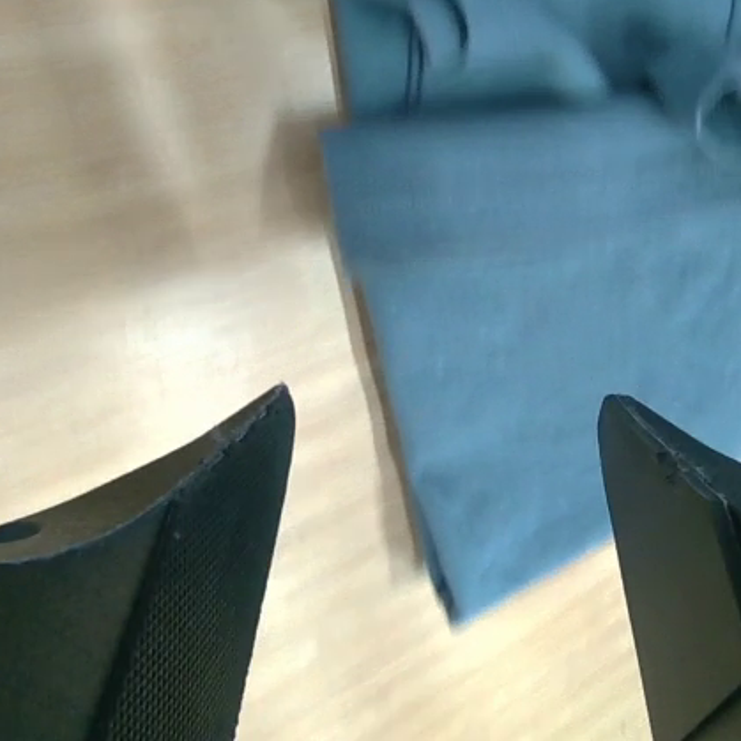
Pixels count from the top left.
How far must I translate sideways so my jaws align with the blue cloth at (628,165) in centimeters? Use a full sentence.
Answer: To be in line with the blue cloth at (628,165), the fingertips should slide 5.4 cm right.
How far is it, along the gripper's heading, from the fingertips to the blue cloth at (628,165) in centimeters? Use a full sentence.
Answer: The forward offset of the blue cloth at (628,165) from the gripper's fingertips along the approach axis is 9.0 cm.
